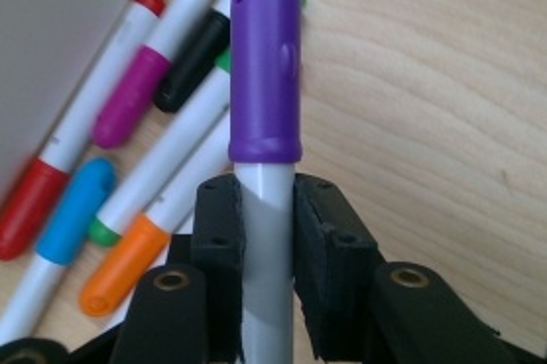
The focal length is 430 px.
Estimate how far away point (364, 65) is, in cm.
17.9
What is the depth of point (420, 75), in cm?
17.4
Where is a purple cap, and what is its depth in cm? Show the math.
Location: (264, 61)
Endpoints: (233, 58), (300, 58)
Size in pixels = 300 - 233 = 67 px
Physical size ~ 1.5 cm
Distance = focal length * physical size / size in pixels = 430 * 1.5 / 67 = 9.6 cm
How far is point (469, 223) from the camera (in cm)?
16.3
